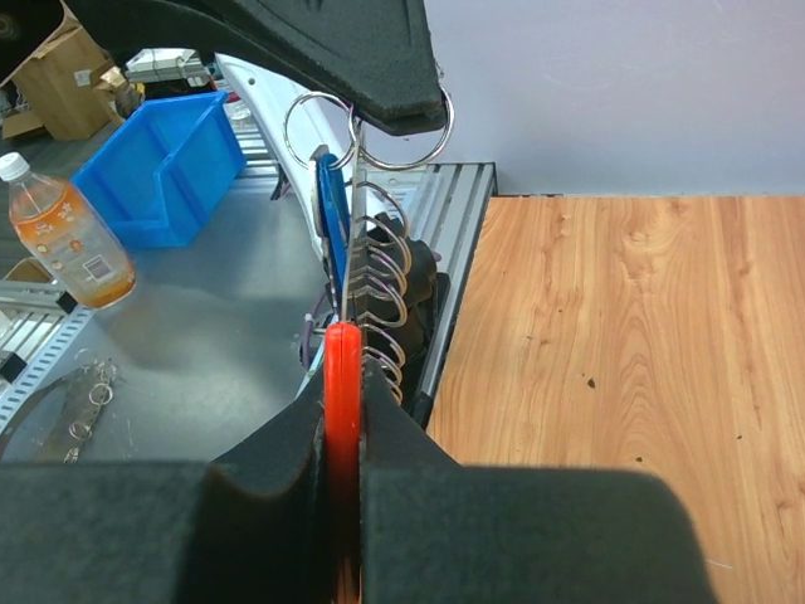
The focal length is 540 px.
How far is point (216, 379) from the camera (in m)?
0.57
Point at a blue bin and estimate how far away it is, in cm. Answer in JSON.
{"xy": [181, 160], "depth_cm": 71.7}
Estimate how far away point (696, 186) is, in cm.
64.0
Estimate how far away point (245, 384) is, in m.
0.55
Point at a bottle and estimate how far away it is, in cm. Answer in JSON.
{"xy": [63, 232], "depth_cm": 61.4}
